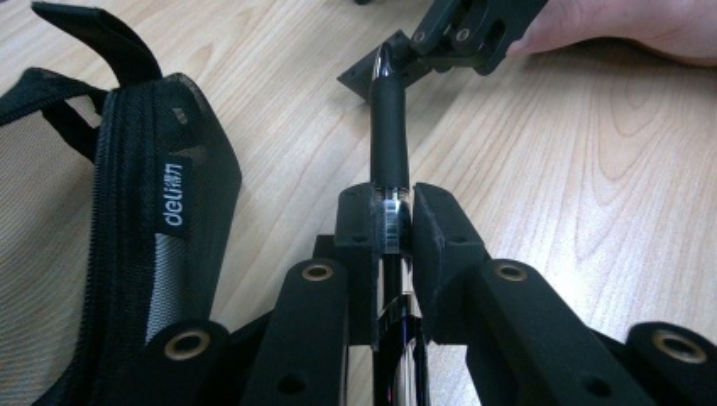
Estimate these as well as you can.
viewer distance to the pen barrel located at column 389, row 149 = 11.0 cm
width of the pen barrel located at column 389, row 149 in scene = 1.0 cm
